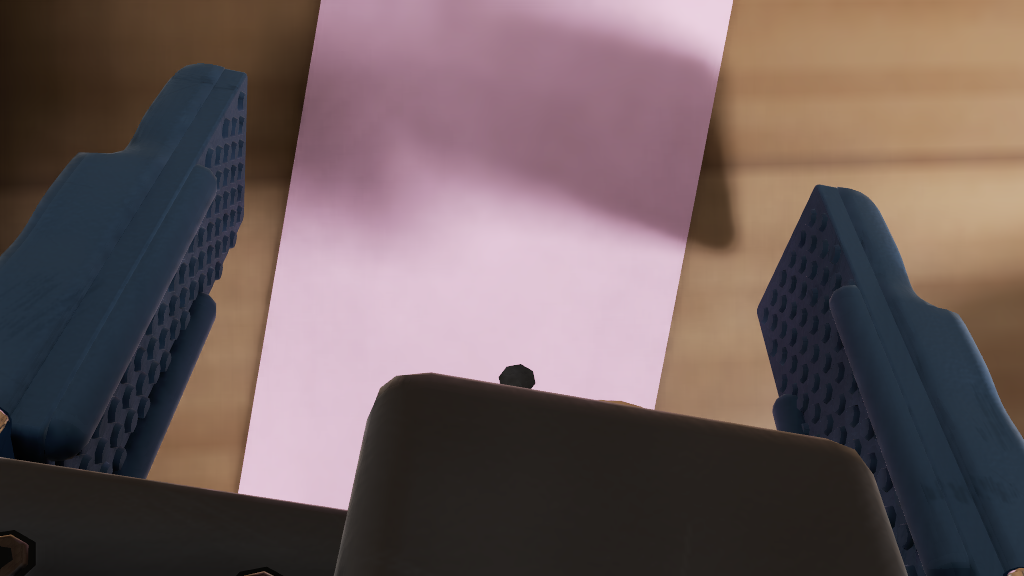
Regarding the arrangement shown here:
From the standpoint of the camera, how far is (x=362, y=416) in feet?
0.58

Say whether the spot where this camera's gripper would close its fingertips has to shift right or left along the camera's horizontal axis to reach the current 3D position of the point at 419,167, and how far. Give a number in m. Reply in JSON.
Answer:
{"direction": "left", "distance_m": 0.019}

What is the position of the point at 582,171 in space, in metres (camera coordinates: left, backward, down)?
(-0.013, -0.178, -0.022)

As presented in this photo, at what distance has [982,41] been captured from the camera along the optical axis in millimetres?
184

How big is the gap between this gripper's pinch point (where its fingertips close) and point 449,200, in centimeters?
2.3

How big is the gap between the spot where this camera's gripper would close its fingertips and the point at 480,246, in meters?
0.02

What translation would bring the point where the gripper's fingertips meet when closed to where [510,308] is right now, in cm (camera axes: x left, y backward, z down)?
(0.2, -2.1, 1.9)

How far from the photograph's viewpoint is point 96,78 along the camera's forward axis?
0.17 m

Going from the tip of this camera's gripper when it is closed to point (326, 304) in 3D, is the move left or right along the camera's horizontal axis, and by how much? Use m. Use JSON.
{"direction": "left", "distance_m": 0.036}

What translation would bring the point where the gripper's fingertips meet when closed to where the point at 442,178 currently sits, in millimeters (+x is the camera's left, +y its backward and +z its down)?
(15, -18, -6)

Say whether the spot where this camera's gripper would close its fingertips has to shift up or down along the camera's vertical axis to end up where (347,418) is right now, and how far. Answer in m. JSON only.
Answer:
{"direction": "down", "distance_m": 0.039}

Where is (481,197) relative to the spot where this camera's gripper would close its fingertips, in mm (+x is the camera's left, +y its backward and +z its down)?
(7, -19, -2)

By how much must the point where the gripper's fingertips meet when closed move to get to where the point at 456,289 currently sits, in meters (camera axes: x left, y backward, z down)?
(0.012, -0.020, 0.015)

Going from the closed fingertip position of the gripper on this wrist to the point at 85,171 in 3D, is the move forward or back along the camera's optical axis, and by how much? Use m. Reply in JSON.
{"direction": "back", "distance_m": 0.042}

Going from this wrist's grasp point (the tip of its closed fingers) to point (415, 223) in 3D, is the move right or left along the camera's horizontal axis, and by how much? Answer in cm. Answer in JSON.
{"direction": "left", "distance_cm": 2.0}

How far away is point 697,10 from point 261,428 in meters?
0.11

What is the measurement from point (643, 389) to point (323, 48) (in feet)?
0.29

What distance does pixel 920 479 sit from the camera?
105 mm

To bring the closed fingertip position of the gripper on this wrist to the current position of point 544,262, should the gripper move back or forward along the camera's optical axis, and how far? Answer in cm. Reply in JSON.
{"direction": "forward", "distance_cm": 2.1}

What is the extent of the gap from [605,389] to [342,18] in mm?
85
